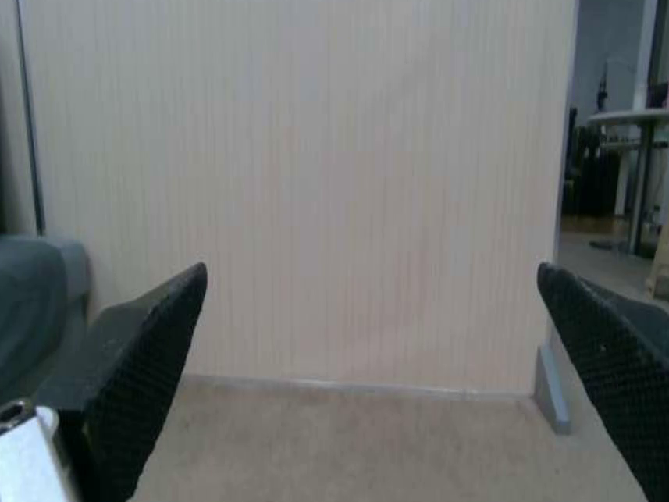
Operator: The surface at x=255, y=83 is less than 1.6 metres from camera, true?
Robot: Yep
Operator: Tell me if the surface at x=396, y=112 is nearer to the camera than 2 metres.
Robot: Yep
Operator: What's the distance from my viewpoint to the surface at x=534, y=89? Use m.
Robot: 0.799
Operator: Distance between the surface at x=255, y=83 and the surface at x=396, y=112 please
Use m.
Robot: 0.326
